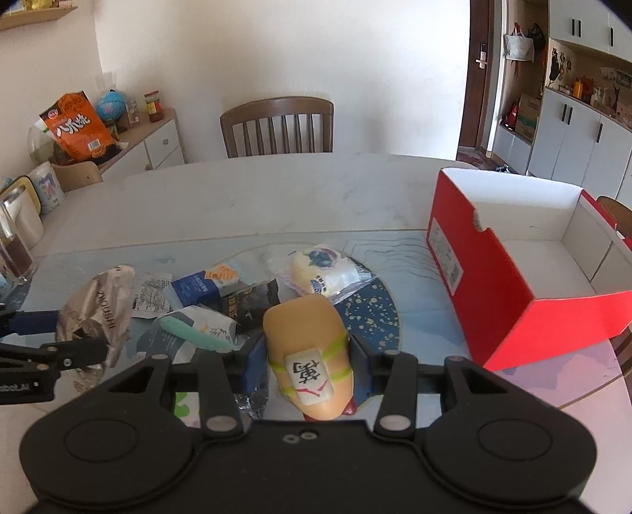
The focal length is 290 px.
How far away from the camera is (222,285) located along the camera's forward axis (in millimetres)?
312

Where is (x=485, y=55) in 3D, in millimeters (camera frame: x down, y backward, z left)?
(-2094, -1906, -1720)

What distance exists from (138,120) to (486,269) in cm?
139.1

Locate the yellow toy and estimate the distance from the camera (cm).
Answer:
(307,348), 12.7 cm

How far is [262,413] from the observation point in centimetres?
21.9

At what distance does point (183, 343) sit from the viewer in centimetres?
22.2

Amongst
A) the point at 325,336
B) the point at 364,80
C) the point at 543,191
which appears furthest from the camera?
the point at 364,80

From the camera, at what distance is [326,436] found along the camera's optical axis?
54mm

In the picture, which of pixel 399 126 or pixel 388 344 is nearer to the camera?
pixel 388 344

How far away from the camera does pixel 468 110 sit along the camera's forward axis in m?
2.380

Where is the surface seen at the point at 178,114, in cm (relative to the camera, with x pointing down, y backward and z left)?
(-68.9, -107.4, 58.3)

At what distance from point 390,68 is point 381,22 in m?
0.206

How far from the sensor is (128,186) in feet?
1.915

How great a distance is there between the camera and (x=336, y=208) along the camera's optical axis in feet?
1.464

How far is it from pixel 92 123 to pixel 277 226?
663 mm

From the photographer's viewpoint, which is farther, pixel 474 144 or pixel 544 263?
pixel 474 144

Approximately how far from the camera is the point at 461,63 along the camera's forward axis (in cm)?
89.6

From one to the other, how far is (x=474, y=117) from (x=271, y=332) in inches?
130.04
